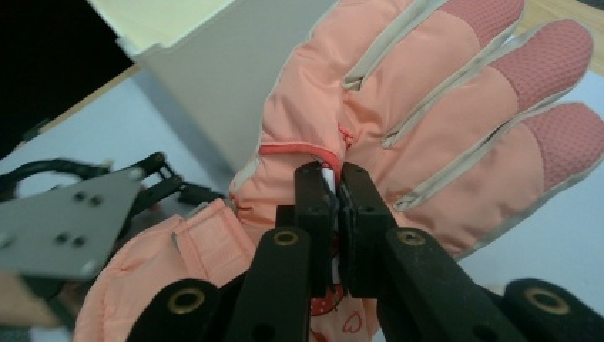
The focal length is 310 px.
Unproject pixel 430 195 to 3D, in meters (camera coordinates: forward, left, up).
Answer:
(0.107, -0.045, -0.009)

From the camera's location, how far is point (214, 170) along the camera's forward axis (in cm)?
29.0

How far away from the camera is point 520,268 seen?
20.9 cm

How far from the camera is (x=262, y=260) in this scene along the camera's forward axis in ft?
0.207

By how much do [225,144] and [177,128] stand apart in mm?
109

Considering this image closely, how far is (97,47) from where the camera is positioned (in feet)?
1.474

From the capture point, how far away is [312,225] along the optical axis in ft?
0.253

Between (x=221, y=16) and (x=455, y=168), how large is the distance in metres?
0.145

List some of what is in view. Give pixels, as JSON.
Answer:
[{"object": "pink glove", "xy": [428, 107]}]

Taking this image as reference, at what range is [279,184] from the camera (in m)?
0.113

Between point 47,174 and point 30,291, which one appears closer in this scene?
point 30,291

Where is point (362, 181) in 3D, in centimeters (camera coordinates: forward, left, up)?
(9.3, -1.8, -0.3)

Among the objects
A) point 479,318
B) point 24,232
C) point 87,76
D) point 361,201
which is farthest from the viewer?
point 87,76

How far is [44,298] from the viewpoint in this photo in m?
0.173

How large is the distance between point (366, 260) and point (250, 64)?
0.545ft

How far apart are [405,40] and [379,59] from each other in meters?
0.012

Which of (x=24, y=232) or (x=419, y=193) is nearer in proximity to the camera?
(x=419, y=193)

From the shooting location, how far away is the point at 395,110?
120 millimetres
